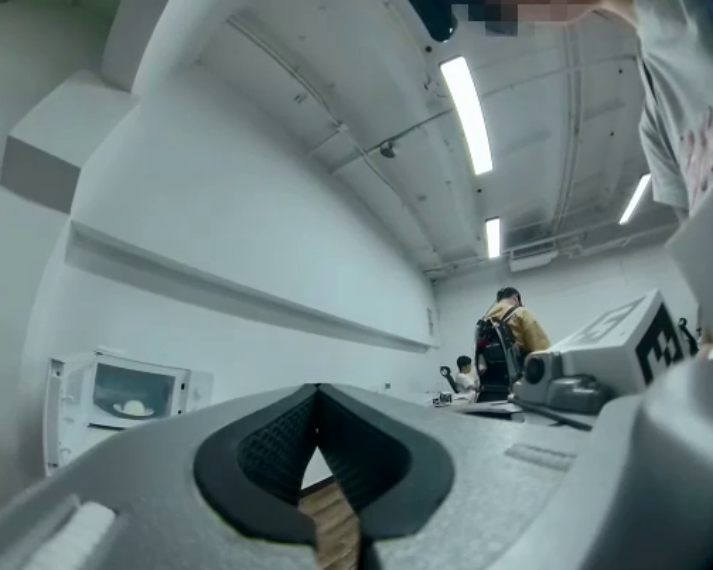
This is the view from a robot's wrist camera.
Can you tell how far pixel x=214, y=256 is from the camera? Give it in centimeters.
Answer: Estimated at 95.5 centimeters.
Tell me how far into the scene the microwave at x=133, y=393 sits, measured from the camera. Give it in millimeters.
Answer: It's 451 millimeters away.
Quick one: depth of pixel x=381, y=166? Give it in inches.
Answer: Its depth is about 94.1 inches.
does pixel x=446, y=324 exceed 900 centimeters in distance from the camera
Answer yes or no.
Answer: no
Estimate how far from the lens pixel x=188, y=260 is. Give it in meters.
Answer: It's about 0.831 meters away.
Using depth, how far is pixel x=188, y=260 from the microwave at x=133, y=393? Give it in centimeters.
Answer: Roughly 63.8 centimeters.
